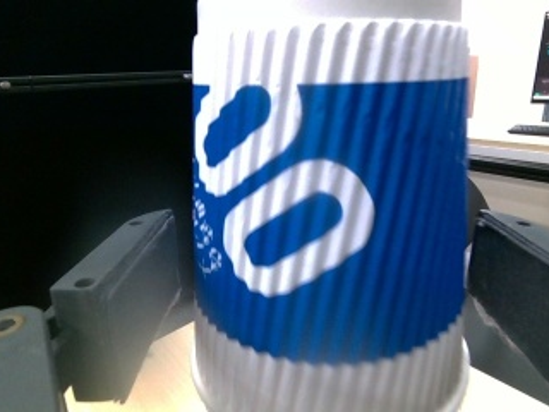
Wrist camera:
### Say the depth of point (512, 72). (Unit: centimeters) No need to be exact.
I'd estimate 333 cm.

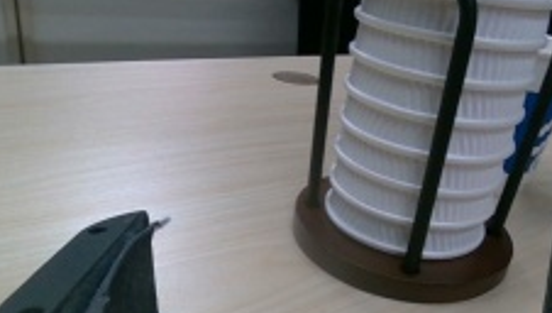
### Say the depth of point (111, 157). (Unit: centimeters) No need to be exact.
I'd estimate 32 cm.

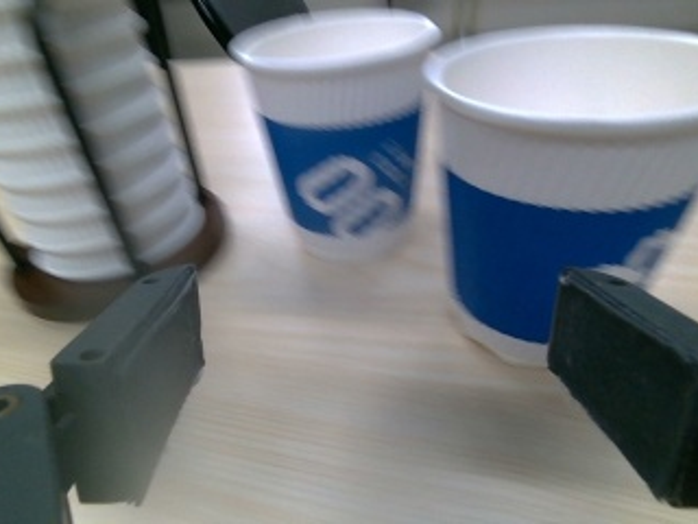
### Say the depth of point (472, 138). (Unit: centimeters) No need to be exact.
I'd estimate 12 cm.

